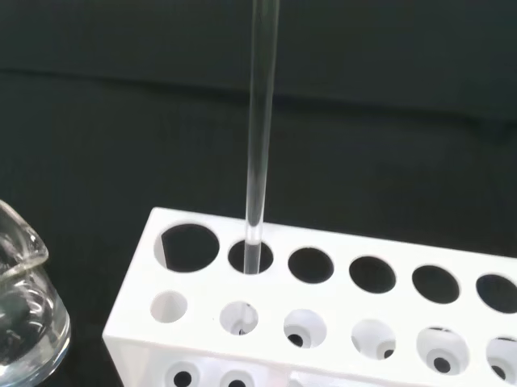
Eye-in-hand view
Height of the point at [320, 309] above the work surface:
0.09 metres
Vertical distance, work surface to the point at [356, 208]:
0.00 metres
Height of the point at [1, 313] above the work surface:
0.06 metres
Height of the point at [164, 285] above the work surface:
0.09 metres
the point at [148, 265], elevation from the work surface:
0.09 metres
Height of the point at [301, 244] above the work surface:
0.09 metres
